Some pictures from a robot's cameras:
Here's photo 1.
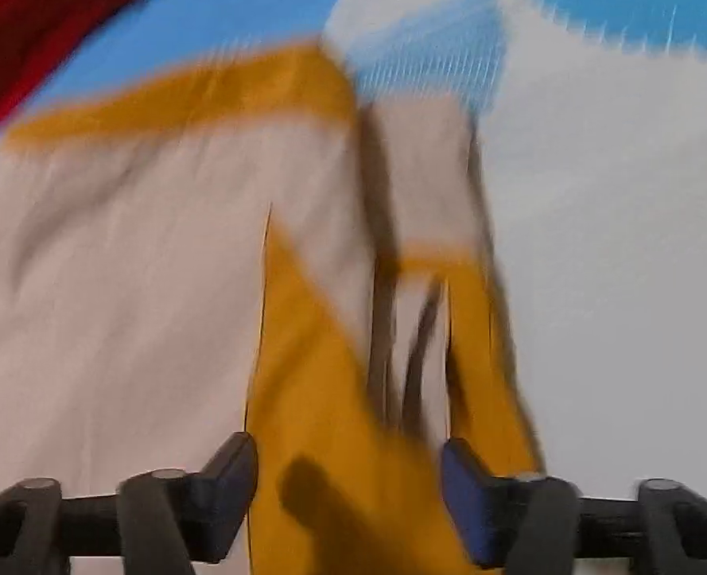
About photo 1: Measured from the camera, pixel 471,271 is 242 millimetres away.
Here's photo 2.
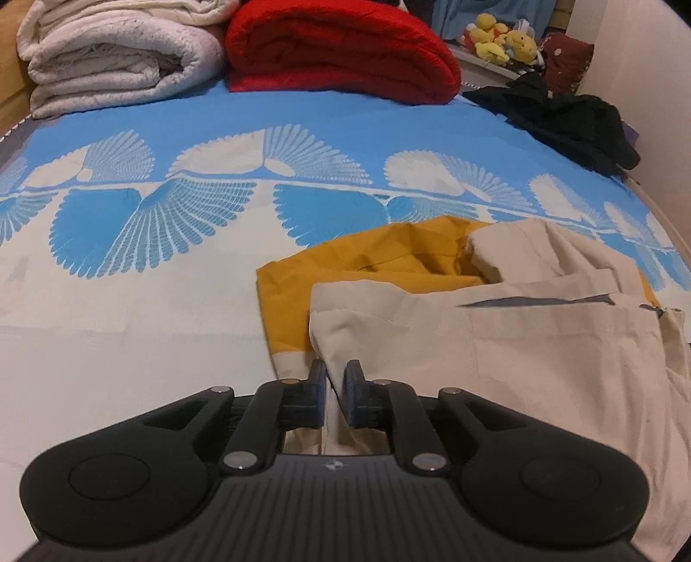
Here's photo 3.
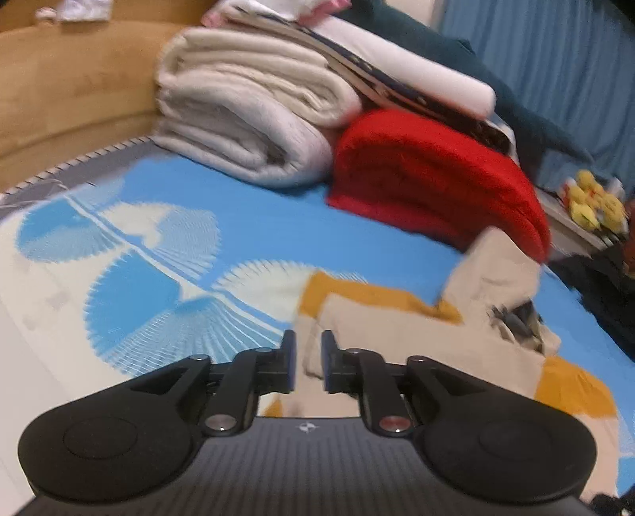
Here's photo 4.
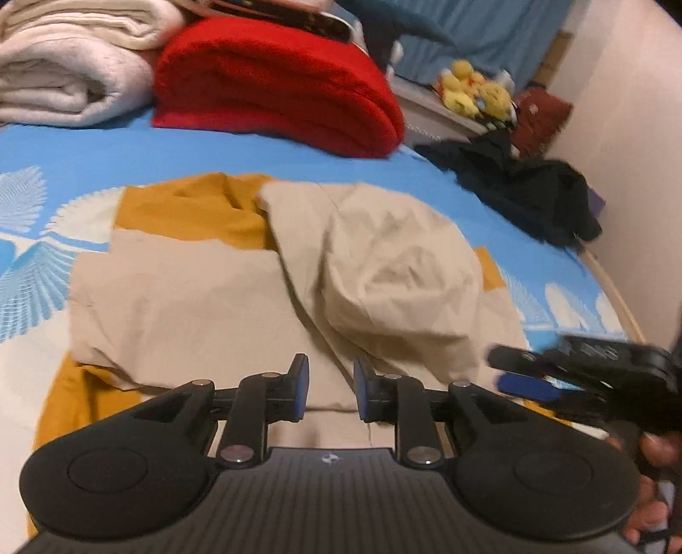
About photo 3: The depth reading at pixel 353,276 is 475 millimetres.
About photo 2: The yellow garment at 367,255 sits 271 millimetres from the camera.
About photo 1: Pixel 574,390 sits 221 millimetres from the camera.
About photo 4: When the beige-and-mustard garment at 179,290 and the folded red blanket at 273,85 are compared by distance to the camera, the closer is the beige-and-mustard garment.
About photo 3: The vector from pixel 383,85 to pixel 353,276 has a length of 475 millimetres.
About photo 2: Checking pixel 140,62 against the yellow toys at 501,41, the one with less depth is pixel 140,62.
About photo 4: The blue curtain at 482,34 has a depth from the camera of 1345 millimetres.
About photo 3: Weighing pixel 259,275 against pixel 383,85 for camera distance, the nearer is pixel 259,275.
